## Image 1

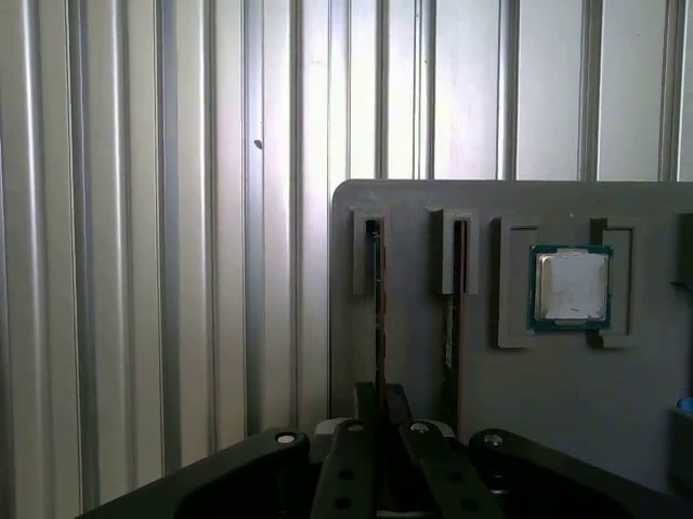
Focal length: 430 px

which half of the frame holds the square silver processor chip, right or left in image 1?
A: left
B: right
B
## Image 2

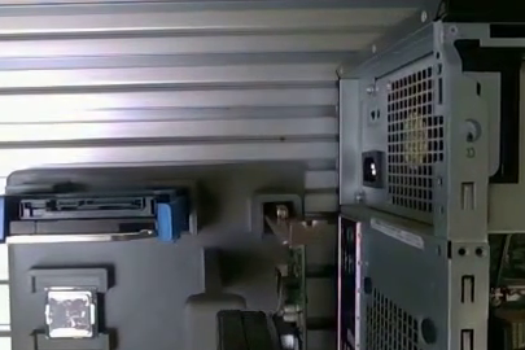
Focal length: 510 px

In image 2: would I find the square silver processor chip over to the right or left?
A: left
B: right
A
